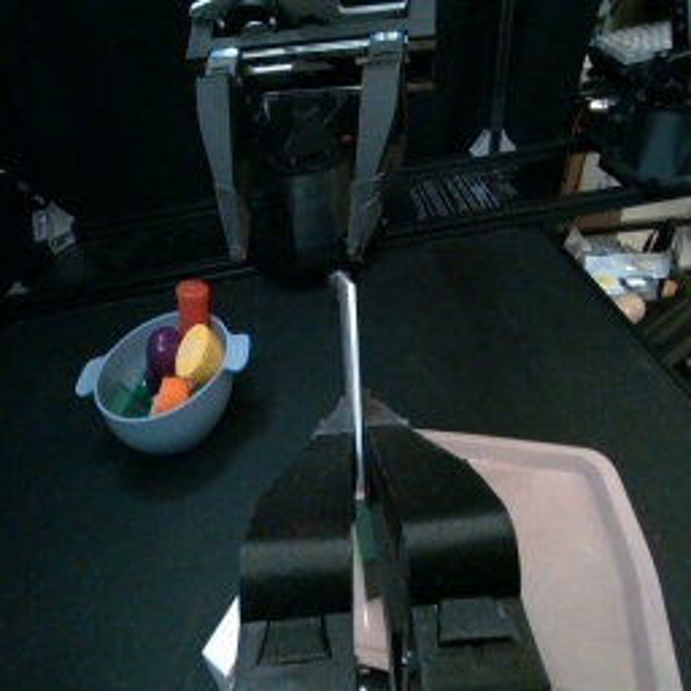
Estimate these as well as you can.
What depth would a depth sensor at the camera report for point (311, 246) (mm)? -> approximately 567 mm
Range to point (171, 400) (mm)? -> approximately 381 mm
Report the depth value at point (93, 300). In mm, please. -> approximately 602 mm
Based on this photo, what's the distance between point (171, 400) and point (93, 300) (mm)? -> approximately 314 mm
